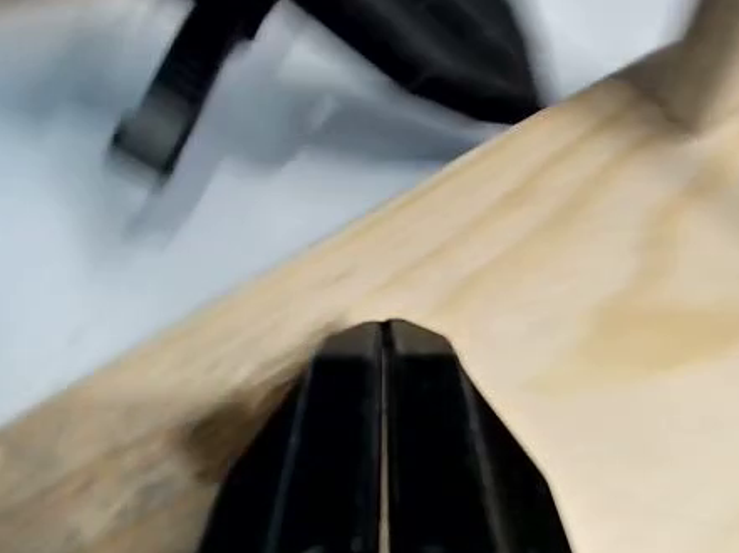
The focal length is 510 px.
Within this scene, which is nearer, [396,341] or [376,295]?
[396,341]

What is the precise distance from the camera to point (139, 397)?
3.91 inches

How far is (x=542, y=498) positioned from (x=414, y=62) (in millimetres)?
125

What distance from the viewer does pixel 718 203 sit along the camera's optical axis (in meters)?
0.131

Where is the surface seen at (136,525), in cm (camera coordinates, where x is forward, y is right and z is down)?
(8.5, -4.1, 4.3)

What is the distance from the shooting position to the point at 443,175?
0.455ft

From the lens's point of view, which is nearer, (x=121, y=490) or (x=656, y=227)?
(x=121, y=490)

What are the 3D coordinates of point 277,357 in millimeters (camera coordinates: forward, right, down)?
(105, -19, 17)

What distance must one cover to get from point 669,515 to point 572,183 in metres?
0.082

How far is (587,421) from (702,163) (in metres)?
0.084

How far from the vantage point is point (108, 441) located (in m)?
0.094

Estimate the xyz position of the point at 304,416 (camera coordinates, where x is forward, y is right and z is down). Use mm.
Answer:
(68, -9, 19)

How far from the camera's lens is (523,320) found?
0.112 metres

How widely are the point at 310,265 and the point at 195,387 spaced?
0.039m

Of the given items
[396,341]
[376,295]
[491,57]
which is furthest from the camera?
[491,57]

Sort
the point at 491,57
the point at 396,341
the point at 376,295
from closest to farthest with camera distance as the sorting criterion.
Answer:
the point at 396,341 → the point at 376,295 → the point at 491,57

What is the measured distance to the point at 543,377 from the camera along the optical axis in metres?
0.105

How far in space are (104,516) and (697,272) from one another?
13.4 cm

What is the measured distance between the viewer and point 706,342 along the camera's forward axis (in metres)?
0.109

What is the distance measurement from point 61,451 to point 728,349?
0.136 metres

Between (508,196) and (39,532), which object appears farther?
(508,196)

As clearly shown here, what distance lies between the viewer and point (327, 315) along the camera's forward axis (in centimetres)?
11.3

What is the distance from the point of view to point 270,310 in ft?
0.370
